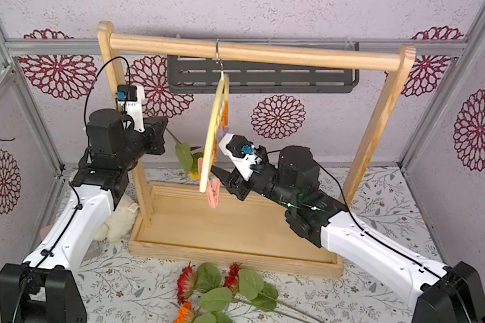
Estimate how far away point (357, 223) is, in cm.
58.3
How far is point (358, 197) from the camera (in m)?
1.16
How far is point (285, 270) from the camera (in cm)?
96.9
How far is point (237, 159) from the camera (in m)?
0.65
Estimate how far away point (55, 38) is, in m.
0.95
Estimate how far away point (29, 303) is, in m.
0.52
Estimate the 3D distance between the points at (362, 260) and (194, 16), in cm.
70.1
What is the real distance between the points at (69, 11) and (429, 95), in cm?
101.5
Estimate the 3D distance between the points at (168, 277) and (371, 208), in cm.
64.9
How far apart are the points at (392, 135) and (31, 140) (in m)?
1.15
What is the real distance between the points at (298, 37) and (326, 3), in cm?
9.8
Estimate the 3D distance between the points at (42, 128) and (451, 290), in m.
1.12
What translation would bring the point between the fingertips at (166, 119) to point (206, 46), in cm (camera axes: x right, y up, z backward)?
9.7, 8.2, 19.9
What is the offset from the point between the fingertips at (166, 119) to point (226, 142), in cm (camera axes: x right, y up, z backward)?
13.2, -8.2, 19.0
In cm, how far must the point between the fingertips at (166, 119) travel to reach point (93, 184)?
28.1
